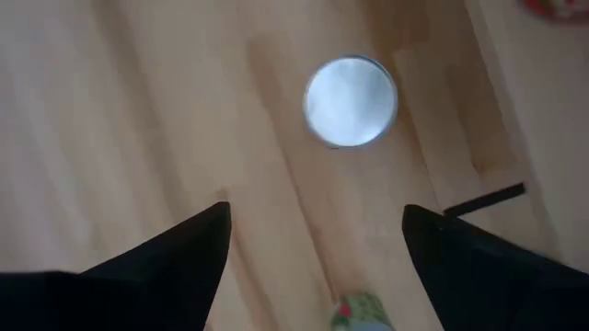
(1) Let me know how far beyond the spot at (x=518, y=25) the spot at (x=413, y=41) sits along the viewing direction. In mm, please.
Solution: Around 144 millimeters.
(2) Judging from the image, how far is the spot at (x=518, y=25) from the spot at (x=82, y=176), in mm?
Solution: Around 401 millimeters.
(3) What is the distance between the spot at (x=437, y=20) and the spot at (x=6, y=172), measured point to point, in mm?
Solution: Around 490 millimeters.
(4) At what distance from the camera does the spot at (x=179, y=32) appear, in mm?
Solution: Around 312 millimeters.
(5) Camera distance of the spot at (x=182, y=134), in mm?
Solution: Around 318 millimeters.
